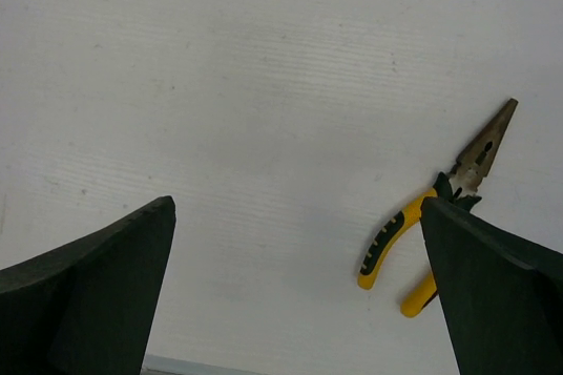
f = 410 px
Prompt: How far away from the fingertips is the yellow pliers?
1: 0.168 meters 2: 0.081 meters 3: 0.039 meters
Response: 1

